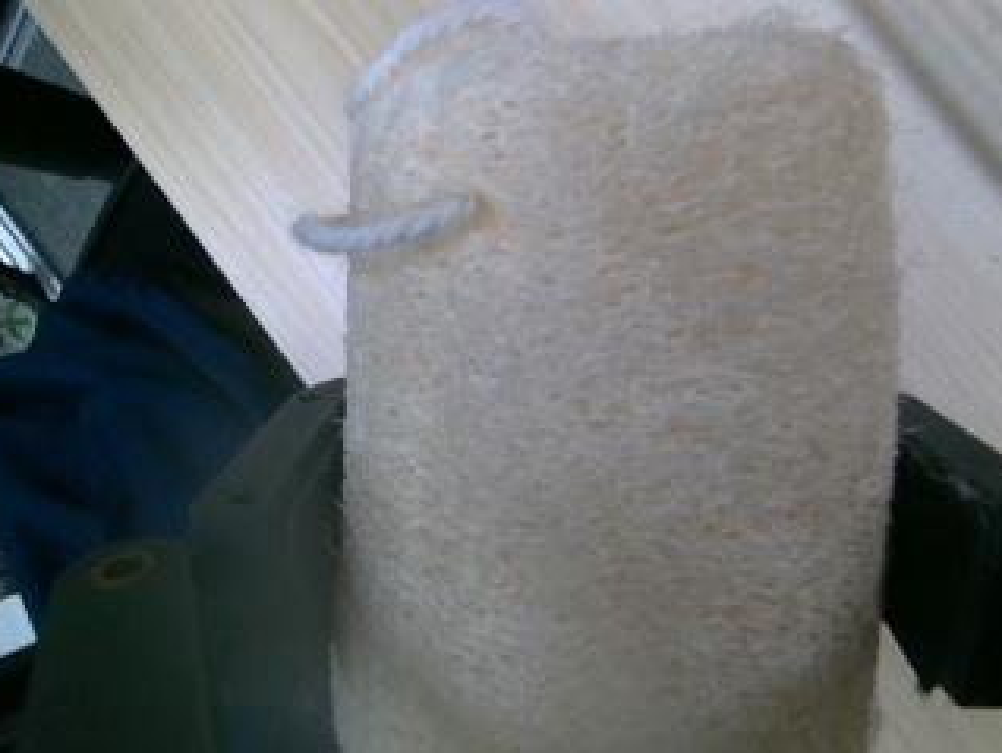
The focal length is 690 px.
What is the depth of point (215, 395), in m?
0.31
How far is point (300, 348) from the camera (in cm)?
22.4
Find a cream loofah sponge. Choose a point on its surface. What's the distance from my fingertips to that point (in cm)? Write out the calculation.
Where the fingertips would meet: at (585, 417), depth ≈ 11.2 cm
Cream loofah sponge: at (622, 414), depth ≈ 6.2 cm
Ahead = object depth − fingertip depth = 6.2 − 11.2 = -5.0 cm
Right of the fingertips ≈ -0.1 cm
Down from the fingertips ≈ -0.3 cm
Distance = √(ahead² + right² + down²) = √((-5.0)² + (-0.1)² + (-0.3)²) = 5.0 cm
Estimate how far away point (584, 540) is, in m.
0.06
